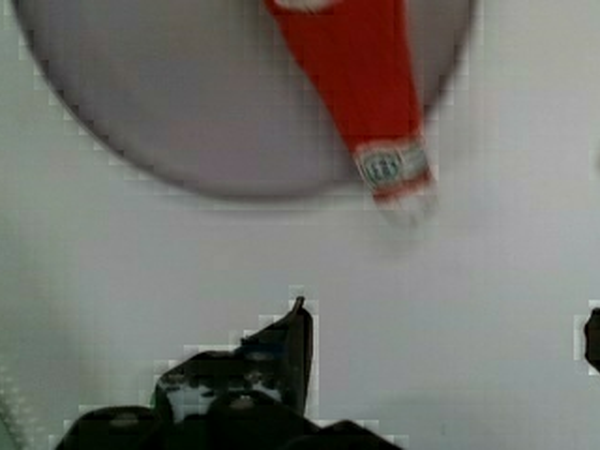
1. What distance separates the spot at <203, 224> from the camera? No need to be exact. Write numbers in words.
thirty-two centimetres
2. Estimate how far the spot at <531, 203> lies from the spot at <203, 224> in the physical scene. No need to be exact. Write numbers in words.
eighteen centimetres
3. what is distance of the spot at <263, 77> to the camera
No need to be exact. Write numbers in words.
thirty-one centimetres
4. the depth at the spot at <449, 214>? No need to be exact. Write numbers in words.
thirty-two centimetres
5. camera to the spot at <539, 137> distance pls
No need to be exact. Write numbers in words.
thirty-two centimetres
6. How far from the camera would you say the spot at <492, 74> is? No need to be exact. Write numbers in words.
thirty-two centimetres
